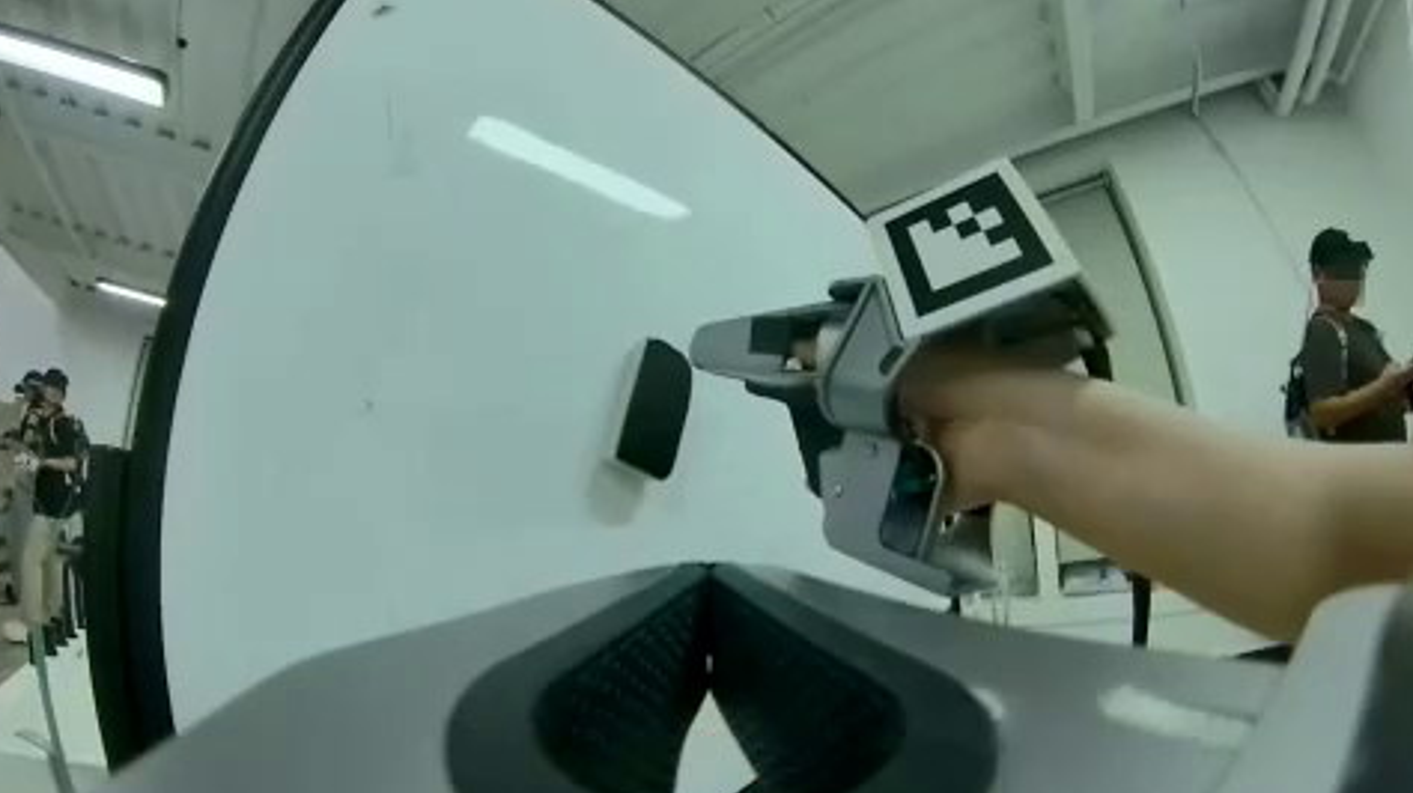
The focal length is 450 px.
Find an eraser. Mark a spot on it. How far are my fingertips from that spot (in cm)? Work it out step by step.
Where the fingertips would meet: at (746, 559), depth: about 11.0 cm
Eraser: at (648, 406), depth: about 34.8 cm
Forward = object depth - fingertip depth = 34.8 - 11.0 = 23.8 cm
Right of the fingertips: about -6.1 cm
Down from the fingertips: about -1.1 cm
Distance = sqrt(forward^2 + right^2 + down^2) = sqrt(23.8^2 + (-6.1)^2 + (-1.1)^2) = 24.6 cm
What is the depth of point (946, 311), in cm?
14.9
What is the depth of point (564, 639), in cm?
6.5
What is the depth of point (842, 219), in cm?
81.1
